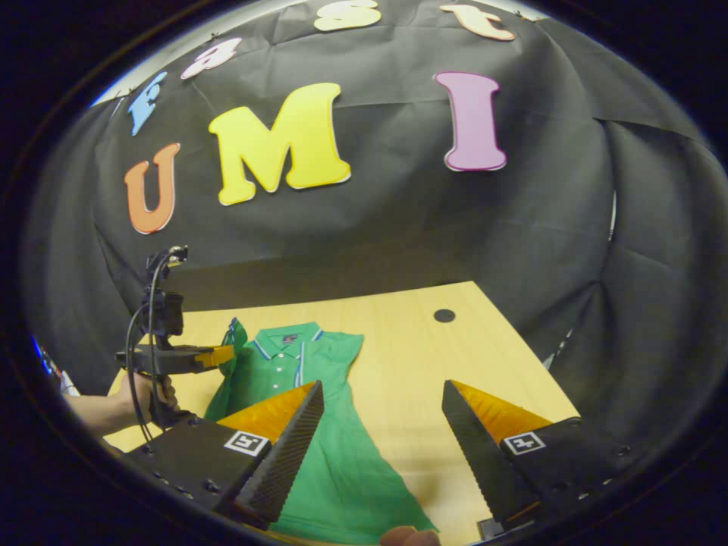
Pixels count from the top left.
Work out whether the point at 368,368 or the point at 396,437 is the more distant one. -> point at 368,368
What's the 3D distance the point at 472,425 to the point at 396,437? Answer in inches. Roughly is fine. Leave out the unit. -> 11
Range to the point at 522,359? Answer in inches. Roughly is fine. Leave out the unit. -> 15
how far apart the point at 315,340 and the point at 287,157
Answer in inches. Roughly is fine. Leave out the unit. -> 19
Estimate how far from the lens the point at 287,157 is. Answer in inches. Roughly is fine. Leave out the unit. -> 19
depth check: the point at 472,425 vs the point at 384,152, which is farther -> point at 384,152
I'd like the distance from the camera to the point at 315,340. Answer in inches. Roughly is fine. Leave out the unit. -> 21
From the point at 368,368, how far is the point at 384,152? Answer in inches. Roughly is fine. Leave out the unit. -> 20
